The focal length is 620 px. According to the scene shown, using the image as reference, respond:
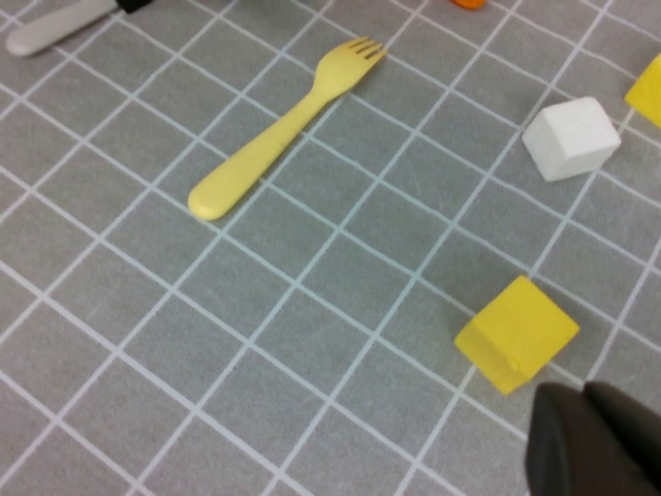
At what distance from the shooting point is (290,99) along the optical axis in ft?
1.32

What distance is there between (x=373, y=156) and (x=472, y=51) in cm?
11.3

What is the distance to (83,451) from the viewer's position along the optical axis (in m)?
0.31

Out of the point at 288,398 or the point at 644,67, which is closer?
the point at 288,398

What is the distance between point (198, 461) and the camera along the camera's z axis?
0.31 m

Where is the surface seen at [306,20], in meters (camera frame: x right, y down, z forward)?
(-0.015, -0.165, 0.432)

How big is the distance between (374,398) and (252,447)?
6.6cm

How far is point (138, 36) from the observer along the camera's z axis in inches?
16.39

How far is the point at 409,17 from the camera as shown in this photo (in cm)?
43.8

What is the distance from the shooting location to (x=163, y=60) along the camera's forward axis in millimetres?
410

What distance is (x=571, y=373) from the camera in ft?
1.11

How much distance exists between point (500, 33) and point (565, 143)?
0.390ft

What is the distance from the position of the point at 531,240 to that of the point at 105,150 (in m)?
0.26

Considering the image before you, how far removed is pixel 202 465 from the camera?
30.7cm

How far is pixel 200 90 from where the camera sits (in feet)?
1.32

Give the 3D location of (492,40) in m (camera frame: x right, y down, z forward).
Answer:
(0.112, -0.151, 0.435)

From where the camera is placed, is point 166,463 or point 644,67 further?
point 644,67

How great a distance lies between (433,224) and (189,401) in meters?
0.17

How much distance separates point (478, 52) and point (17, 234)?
0.31 m

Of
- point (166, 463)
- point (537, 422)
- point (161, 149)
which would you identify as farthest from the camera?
point (161, 149)

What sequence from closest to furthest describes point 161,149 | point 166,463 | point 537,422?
point 537,422, point 166,463, point 161,149

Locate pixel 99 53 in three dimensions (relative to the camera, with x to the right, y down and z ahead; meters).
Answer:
(-0.148, -0.134, 0.409)
